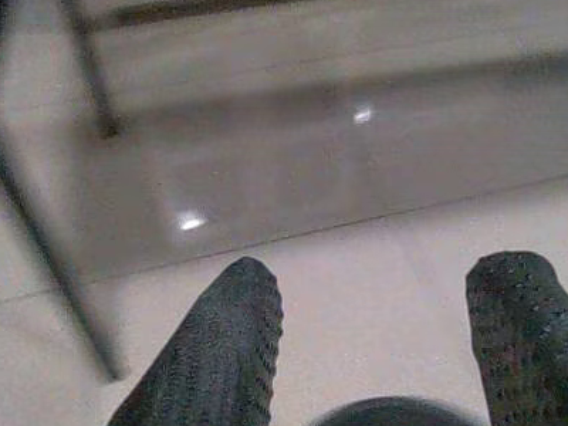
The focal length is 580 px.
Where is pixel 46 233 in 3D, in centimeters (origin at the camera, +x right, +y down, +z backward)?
(-26.4, 2.4, -66.2)

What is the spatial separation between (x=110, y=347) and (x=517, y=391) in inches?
31.10

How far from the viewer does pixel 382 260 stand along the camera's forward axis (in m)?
0.962

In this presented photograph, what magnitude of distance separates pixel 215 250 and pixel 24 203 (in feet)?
1.303

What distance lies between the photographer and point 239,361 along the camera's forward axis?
2.75 inches

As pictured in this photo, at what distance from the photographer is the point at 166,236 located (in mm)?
1002

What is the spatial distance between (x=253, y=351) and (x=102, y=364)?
792 millimetres

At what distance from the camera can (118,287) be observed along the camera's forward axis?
36.74 inches

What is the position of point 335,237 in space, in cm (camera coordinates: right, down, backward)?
(9.0, 4.4, -99.7)

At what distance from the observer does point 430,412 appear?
0.540 meters

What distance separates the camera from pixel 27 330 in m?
0.879

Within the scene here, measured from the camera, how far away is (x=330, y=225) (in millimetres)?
1017

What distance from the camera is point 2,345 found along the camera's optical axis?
86.2cm

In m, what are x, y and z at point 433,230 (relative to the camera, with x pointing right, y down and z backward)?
(0.264, 0.032, -1.003)

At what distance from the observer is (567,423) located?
0.061 metres
